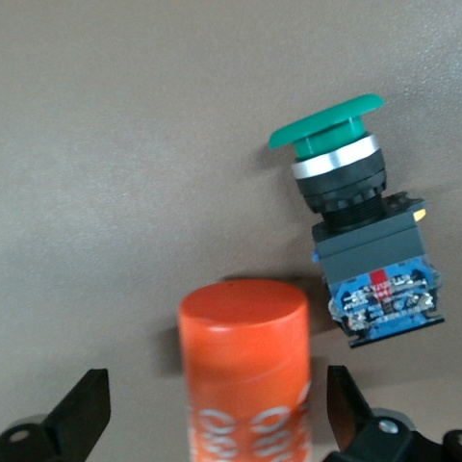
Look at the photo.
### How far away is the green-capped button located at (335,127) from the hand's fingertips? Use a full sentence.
The Euclidean distance from the gripper fingertips to the green-capped button located at (335,127) is 11.4 cm.

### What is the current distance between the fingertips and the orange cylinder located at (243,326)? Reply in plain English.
Straight-line range from the fingertips to the orange cylinder located at (243,326): 6.1 cm.

